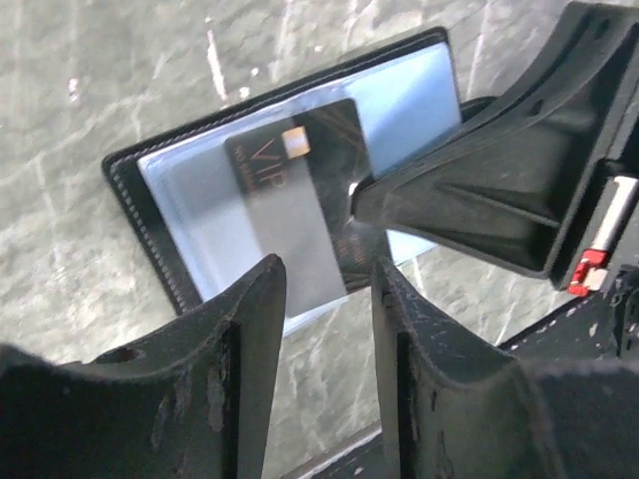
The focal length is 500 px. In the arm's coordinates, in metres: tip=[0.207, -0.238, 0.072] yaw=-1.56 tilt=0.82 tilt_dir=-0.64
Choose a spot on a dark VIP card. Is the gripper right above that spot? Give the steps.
Dark VIP card: pixel (302, 152)
Where the gripper would land: (253, 217)
Error right in the picture ≈ 0.021 m
Error up in the picture ≈ 0.025 m
Picture right, in the arm's axes = (cos(yaw), sin(yaw)) = (cos(-1.56), sin(-1.56)) = (0.011, -1.000)
Picture up, in the arm's axes = (-sin(yaw), cos(yaw)) = (1.000, 0.011)
Move = error right * picture right + error up * picture up = 0.021 * (0.011, -1.000) + 0.025 * (1.000, 0.011) = (0.025, -0.021) m
Goal = tip + move = (0.207, -0.238) + (0.025, -0.021) = (0.232, -0.259) m
Length of the move = sqrt(0.025^2 + (-0.021)^2) = 0.033 m
Lined up (within 0.02 m)? 0.033 >= 0.02, so no
